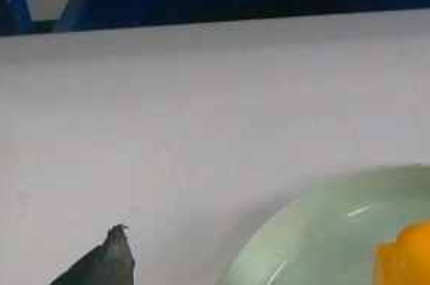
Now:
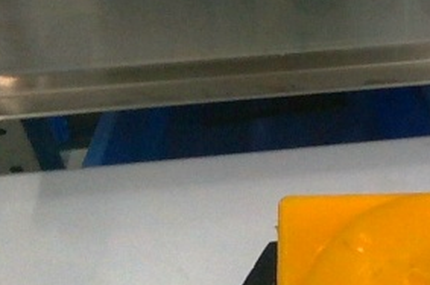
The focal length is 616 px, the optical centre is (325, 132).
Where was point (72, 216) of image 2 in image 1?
[29, 85]
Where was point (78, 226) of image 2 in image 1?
[37, 96]
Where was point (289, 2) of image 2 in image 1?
out of view
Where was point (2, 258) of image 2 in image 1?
out of view
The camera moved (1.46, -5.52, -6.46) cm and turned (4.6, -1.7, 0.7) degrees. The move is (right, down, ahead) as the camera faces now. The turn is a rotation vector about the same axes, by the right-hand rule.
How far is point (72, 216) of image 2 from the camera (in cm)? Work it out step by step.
In image 1: (29, 85)
Lens distortion: small
Corrected for the turn = (29, 85) rotated by (-4.6, 1.7, -0.7) degrees = (52, 138)
Disparity in y = 138 - 216 = -78 px
Pixels from centre = 138 - 132 = 6 px
Depth = (focal length * move down - pixels from centre * move ahead) / disparity = (616 * (-5.52) - 6 * (-6.46)) / (-78) = (-3400.32 - (-38.76)) / (-78) = -3361.56 / (-78) = 43.1 cm
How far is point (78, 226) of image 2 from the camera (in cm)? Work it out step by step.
In image 1: (37, 96)
Lens distortion: small
Corrected for the turn = (37, 96) rotated by (-4.6, 1.7, -0.7) degrees = (59, 149)
Disparity in y = 149 - 226 = -77 px
Pixels from centre = 149 - 132 = 17 px
Depth = (focal length * move down - pixels from centre * move ahead) / disparity = (616 * (-5.52) - 17 * (-6.46)) / (-77) = (-3400.32 - (-109.82)) / (-77) = -3290.5 / (-77) = 42.7 cm
